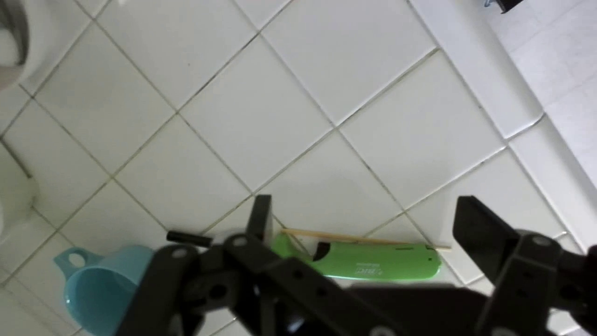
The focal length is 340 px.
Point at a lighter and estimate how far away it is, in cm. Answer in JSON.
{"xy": [394, 261], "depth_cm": 34.3}
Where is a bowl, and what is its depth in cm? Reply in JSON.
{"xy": [35, 48], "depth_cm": 32.3}
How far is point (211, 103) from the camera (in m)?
0.330
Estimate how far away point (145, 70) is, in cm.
32.7
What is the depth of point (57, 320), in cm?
46.0
